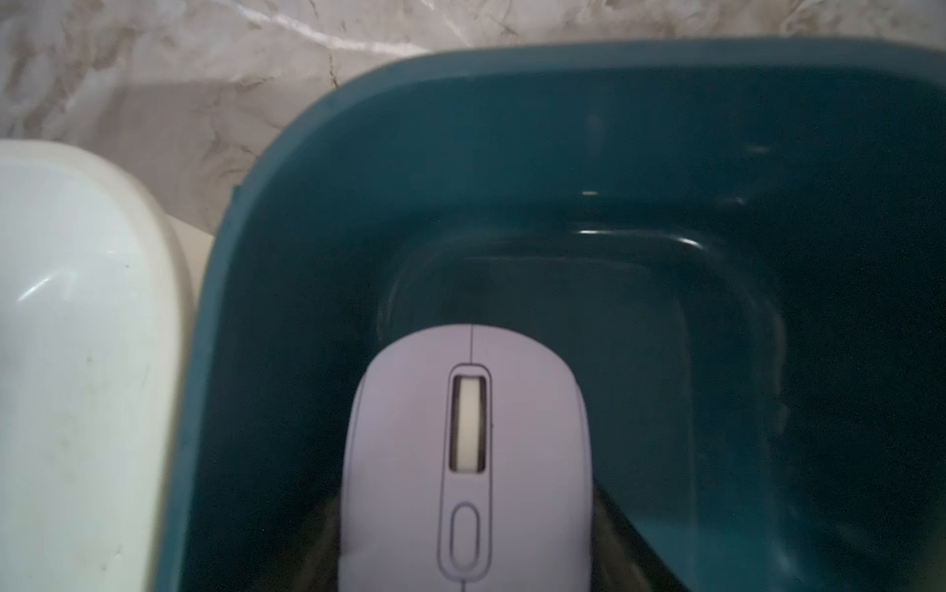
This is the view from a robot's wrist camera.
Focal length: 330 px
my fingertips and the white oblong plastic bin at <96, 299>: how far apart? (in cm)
16.8cm, roughly.

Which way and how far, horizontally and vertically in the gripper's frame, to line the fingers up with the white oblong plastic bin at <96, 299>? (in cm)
Shift 15.5cm to the left and 2.5cm up.

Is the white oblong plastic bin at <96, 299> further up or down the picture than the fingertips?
In the picture, the white oblong plastic bin at <96, 299> appears further up.

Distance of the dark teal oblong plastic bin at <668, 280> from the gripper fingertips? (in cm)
Approximately 8.9cm.

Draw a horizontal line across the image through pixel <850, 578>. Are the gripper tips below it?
No.

